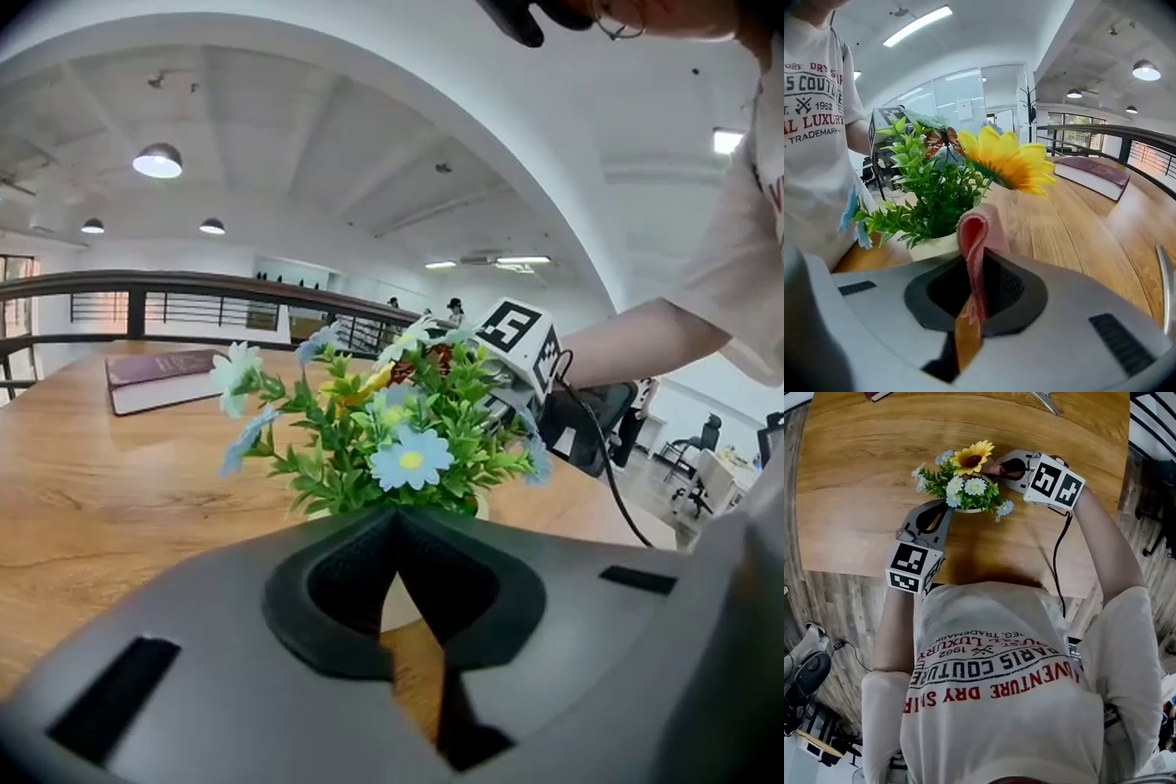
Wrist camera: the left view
Question: Where along the depth axis is the spot at <565, 203>, counting from the camera? Use a full sentence.
Answer: From the viewpoint of this photo, the spot at <565, 203> is 126.5 cm away.

Question: Depth-wise, how much farther is the spot at <214, 282> than the spot at <418, 517>? Use a full sentence.
Answer: Subtracting the depth of the spot at <418, 517> from that of the spot at <214, 282> gives 52.2 cm.

Question: For this image, determine the depth of the spot at <409, 514>. Use a full sentence.
Answer: The depth of the spot at <409, 514> is 9.2 cm.

Question: Report the depth value at the spot at <269, 370>. Use a full sentence.
Answer: The estimated depth of the spot at <269, 370> from the camera is 51.5 cm.

Question: Estimate how far from the lens the spot at <210, 361> is. Use a full sentence.
Answer: The camera sees the spot at <210, 361> at a depth of 35.8 cm.

Question: At what distance from the camera does the spot at <263, 498> appear? Use a full sentence.
Answer: From where the picture was taken, the spot at <263, 498> is about 18.9 cm away.

Question: Say how far the spot at <210, 361> is from the spot at <214, 282>. Use a full sentence.
Answer: Going straight from the spot at <210, 361> to the spot at <214, 282> covers 47.0 cm.

Question: What's the distance between the spot at <269, 370> and the spot at <263, 498>? Use a full sentence.
Answer: The spot at <269, 370> and the spot at <263, 498> are 40.0 cm apart.

